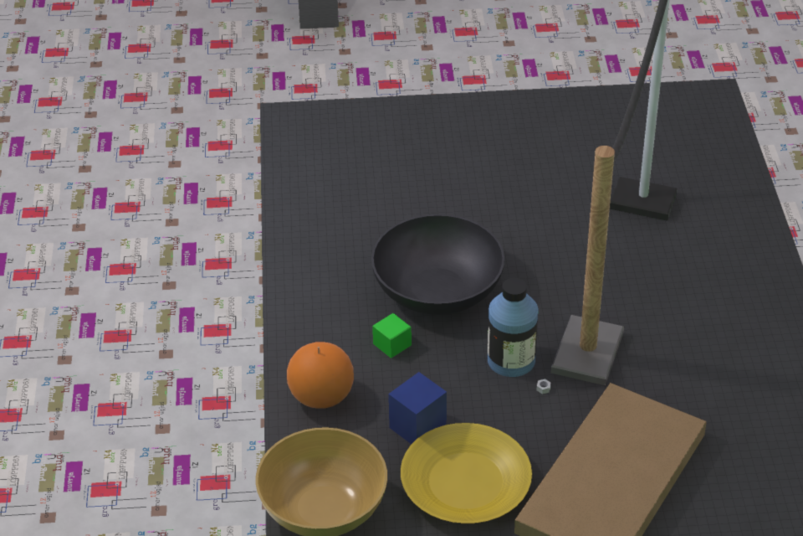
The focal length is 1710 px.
(1) What distance is the box seen at (x=613, y=469) from the camera at? Use a full sentence.
Solution: The camera is separated from the box seen at (x=613, y=469) by 202 cm.
(2) Does the block seen at (x=391, y=335) lie beyond 100 cm of the camera?
Solution: Yep.
(3) Does the bottle seen at (x=512, y=330) sit beyond the 300 cm mark from the camera?
Solution: Nope.
(4) Range to the spot at (x=611, y=506)? Use a full sentence.
Solution: In this image, the depth of the spot at (x=611, y=506) is roughly 198 cm.
(5) depth from camera for the spot at (x=207, y=461)
Use a full sentence.
Solution: The spot at (x=207, y=461) appears at a camera distance of 293 cm.
(6) I'd like the distance from the camera to the bowl seen at (x=321, y=481). Use a full sentence.
Solution: The estimated depth of the bowl seen at (x=321, y=481) from the camera is 204 cm.
(7) For this image, determine the depth of the spot at (x=231, y=19). Use a full sentence.
Solution: The distance between the lens and the spot at (x=231, y=19) is 391 cm.
